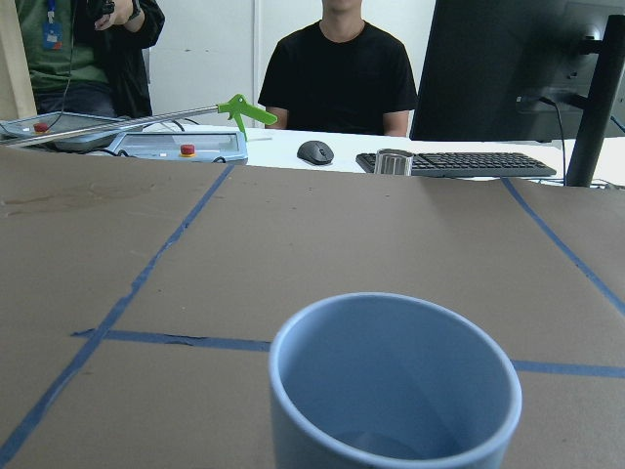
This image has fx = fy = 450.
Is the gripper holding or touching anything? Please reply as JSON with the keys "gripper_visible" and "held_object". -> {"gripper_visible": false, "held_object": null}
Give the depth of the spot at x=315, y=369 relative to the camera. Report lengths in centimeters. -> Approximately 17.7 cm
How far from the camera would you say the spot at x=475, y=263 is in centimeters? -> Approximately 42.9 cm
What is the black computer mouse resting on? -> The white desk
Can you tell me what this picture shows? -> A light blue cup-like container stands in front of a brown surface marked with blue tape, with a white desk holding computer gear and two people behind it.
Answer this for the image: the keyboard near x=460, y=164 closer to the camera than the cup near x=395, y=386? -> Nope
